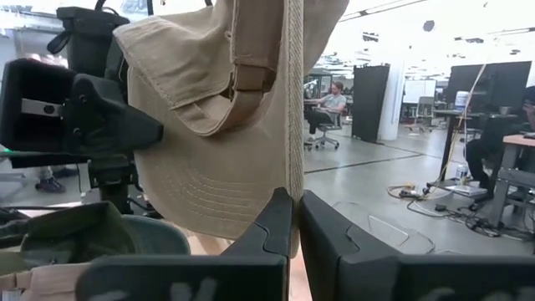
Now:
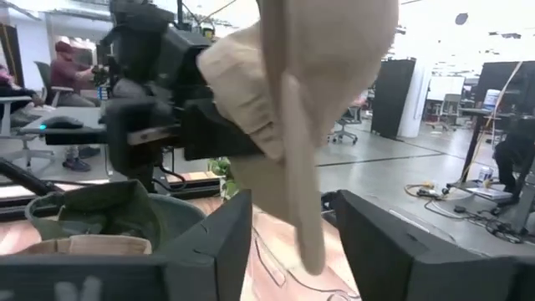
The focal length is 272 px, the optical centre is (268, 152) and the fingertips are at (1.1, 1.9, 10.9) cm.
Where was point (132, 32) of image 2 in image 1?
[86, 37]
